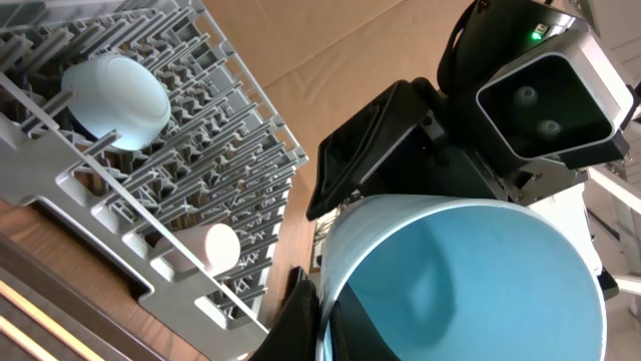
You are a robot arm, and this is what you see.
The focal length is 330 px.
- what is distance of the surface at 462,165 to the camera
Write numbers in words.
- One hundred sixty-nine millimetres
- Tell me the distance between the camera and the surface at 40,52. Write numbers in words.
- Three hundred forty-three millimetres
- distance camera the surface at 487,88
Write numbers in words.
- One hundred forty-nine millimetres
